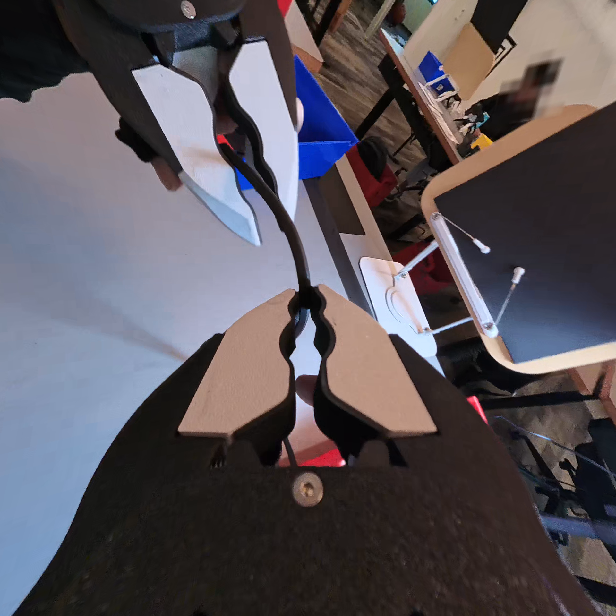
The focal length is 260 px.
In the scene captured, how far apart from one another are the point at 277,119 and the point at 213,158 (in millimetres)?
42

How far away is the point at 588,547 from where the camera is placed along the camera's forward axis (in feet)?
6.500

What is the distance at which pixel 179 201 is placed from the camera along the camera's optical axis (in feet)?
1.164

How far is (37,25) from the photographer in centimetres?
14.7

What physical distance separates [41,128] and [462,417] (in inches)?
18.41

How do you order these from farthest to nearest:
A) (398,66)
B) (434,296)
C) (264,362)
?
(434,296), (398,66), (264,362)

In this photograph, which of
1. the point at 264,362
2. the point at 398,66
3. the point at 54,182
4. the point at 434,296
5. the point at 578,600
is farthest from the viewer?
the point at 434,296

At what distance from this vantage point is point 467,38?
1503 mm

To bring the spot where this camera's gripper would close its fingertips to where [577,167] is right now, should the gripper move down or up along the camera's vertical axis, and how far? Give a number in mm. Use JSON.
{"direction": "up", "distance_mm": 180}

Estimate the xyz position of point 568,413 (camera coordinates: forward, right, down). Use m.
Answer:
(2.847, 2.865, 1.158)

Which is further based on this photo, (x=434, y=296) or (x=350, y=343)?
(x=434, y=296)

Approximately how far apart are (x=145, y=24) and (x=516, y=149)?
48.5 centimetres

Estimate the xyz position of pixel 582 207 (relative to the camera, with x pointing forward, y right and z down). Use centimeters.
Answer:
(34.0, 36.1, -13.3)

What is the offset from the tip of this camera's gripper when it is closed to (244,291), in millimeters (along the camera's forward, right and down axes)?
(213, -87, -14)

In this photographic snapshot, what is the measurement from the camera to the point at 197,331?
11.81 inches

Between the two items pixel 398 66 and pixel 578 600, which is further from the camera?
pixel 398 66

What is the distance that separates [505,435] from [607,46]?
4349 millimetres

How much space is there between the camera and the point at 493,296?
0.377 metres

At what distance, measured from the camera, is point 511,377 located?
1.758m

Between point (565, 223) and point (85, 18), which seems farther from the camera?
point (565, 223)

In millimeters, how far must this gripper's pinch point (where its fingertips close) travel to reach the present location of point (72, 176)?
332

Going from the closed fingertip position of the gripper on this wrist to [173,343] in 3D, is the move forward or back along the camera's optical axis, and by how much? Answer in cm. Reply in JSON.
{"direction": "forward", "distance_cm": 13.7}

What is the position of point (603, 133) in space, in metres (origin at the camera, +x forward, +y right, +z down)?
(0.338, 0.386, -0.228)

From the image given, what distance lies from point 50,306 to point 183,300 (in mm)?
112

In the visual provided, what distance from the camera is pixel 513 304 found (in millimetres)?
365

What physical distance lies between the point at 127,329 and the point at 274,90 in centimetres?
24.8

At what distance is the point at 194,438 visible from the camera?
6.2cm
